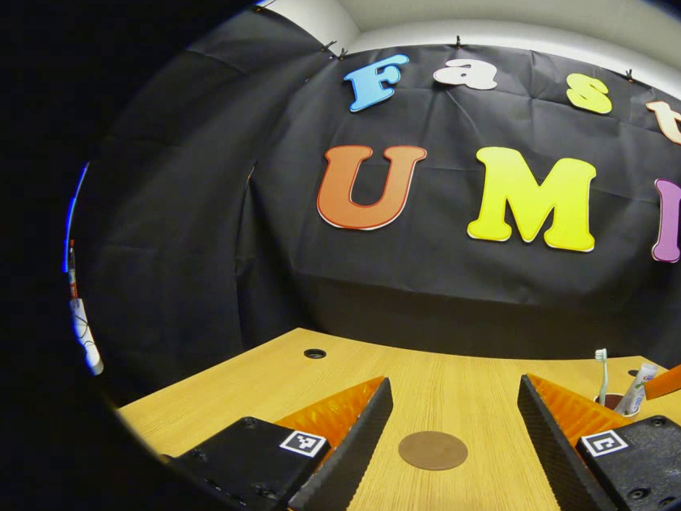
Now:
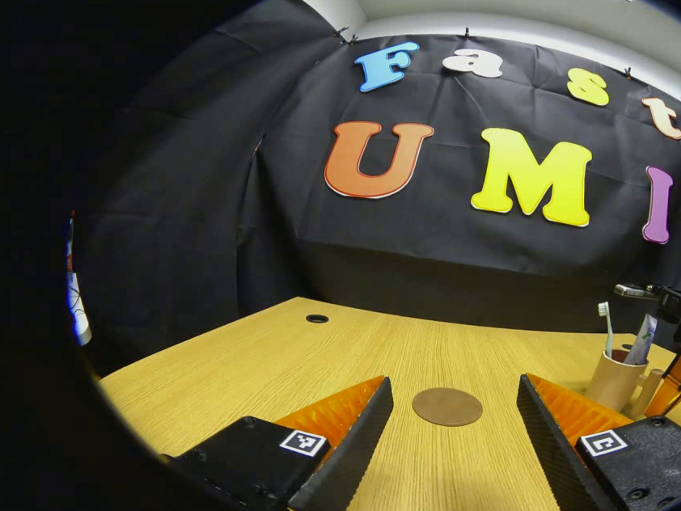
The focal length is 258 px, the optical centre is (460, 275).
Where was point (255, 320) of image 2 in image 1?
[254, 357]
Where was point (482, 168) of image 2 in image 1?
[478, 193]
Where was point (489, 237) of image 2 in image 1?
[487, 268]
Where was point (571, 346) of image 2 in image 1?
[573, 375]
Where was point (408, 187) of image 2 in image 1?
[402, 217]
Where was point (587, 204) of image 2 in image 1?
[592, 226]
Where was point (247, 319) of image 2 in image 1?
[251, 353]
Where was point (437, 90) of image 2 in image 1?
[429, 107]
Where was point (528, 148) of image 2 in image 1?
[527, 167]
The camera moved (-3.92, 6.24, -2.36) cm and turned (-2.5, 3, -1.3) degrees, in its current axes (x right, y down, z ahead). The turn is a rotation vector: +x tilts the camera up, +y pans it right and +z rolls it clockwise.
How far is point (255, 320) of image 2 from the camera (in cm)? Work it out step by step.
In image 1: (254, 357)
Lens distortion: too large to triangulate
Depth ≈ 39.1 cm
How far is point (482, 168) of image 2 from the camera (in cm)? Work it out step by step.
In image 1: (478, 193)
Lens distortion: too large to triangulate
Depth ≈ 63.9 cm
